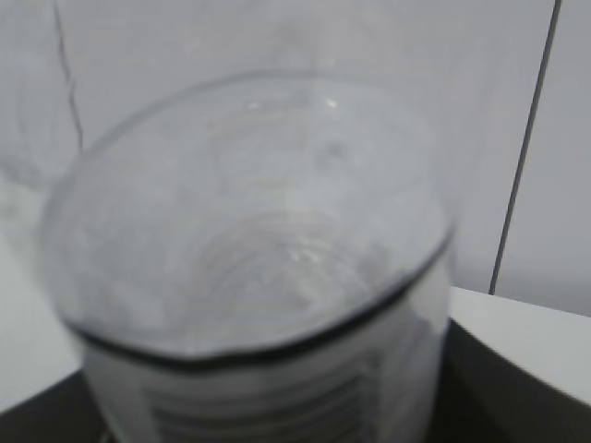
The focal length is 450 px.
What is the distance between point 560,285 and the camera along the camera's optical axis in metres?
0.353

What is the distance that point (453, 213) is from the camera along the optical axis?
0.352 metres

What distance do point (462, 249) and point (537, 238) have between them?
0.054 m

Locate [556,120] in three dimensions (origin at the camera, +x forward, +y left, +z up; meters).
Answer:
(0.302, -0.171, 0.056)

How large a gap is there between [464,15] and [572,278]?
0.212 meters

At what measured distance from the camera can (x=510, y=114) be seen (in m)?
0.310

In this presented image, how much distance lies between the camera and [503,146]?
1.051 feet

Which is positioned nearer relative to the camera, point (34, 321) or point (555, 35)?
point (555, 35)

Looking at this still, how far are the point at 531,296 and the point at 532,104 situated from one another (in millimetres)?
156

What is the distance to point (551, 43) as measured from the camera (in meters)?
0.283

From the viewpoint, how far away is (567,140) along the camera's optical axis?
1.002 ft

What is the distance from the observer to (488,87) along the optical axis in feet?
1.005

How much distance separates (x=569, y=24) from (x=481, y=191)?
12.1cm

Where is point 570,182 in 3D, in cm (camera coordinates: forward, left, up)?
(31.7, -18.9, 1.6)

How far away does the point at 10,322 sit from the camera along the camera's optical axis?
0.339 metres

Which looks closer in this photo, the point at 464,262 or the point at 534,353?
the point at 534,353

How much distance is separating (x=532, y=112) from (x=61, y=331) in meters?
0.362

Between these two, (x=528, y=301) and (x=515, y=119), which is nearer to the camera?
(x=515, y=119)

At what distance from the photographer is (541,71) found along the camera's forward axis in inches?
11.49

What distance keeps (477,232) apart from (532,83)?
0.383 ft

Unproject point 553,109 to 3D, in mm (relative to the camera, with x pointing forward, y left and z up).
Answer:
(300, -168, 63)
